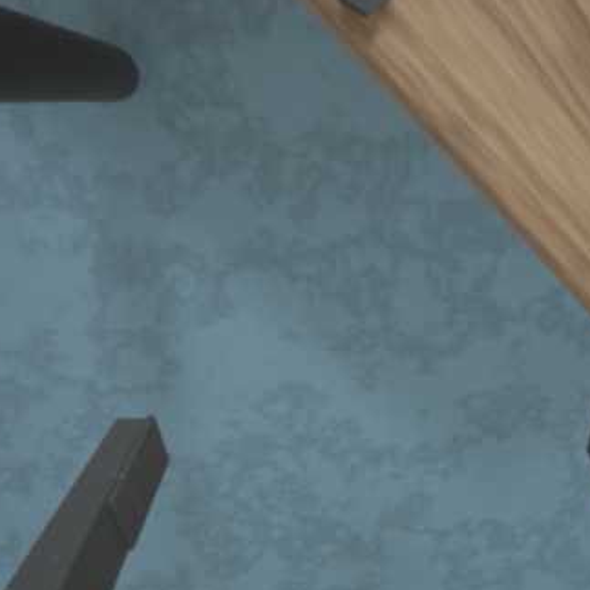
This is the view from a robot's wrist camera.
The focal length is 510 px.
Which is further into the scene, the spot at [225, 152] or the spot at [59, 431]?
the spot at [59, 431]
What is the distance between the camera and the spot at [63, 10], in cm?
about 87.2 cm
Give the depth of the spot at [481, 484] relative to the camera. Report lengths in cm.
about 125.0 cm
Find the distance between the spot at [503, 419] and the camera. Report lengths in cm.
about 118.3 cm
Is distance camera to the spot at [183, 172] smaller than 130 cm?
yep
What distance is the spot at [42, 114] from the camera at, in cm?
about 92.7 cm
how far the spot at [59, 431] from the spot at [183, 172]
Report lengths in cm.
about 60.8 cm
